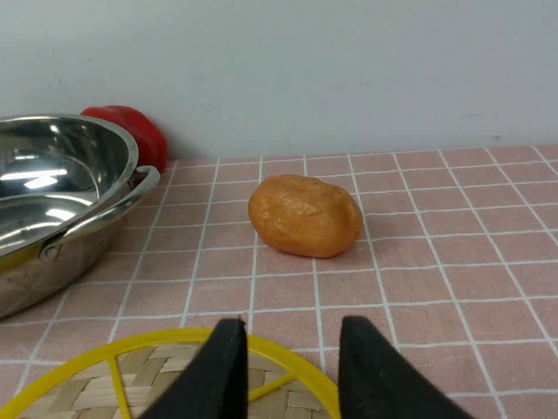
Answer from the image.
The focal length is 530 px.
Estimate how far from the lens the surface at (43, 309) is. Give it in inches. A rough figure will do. 14
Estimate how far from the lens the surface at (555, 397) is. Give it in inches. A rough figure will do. 11
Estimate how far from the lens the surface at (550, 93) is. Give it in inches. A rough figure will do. 20
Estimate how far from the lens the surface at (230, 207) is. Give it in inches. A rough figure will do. 18
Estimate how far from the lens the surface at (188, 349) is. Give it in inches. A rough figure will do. 12
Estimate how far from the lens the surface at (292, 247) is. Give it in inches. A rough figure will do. 15
